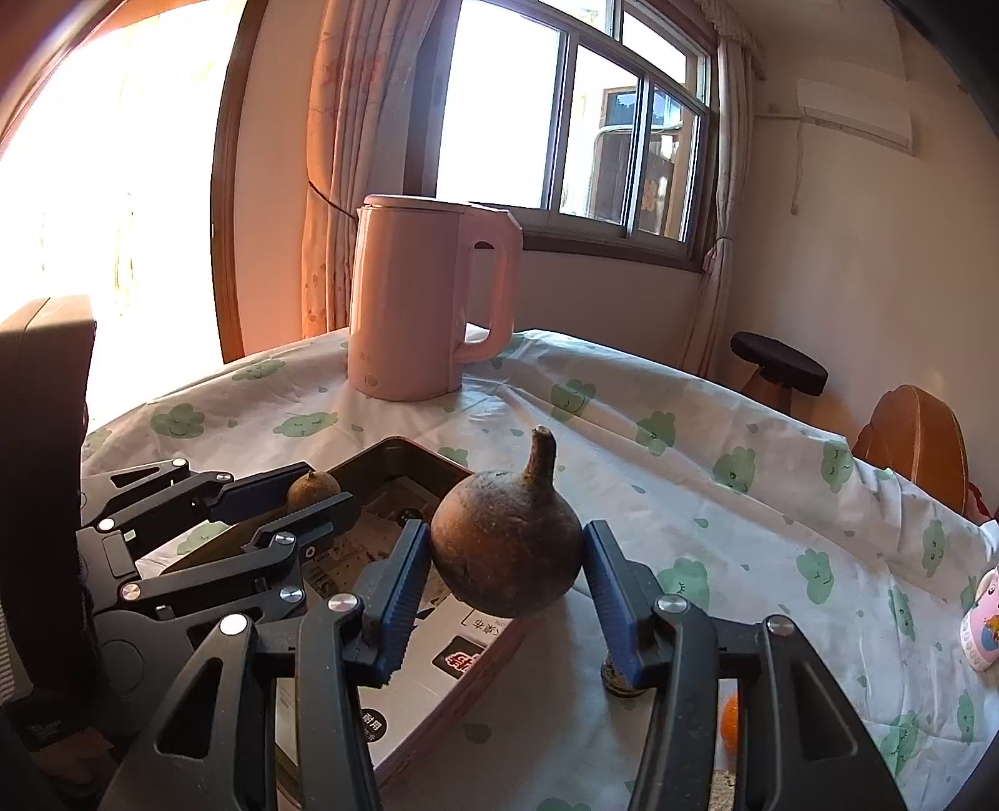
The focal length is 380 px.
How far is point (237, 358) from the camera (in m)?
0.874
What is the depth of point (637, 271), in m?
1.642
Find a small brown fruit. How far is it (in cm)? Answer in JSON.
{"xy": [504, 536], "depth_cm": 9.9}
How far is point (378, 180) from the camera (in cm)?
81.4
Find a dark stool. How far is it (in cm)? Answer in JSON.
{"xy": [785, 370], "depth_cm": 150.6}
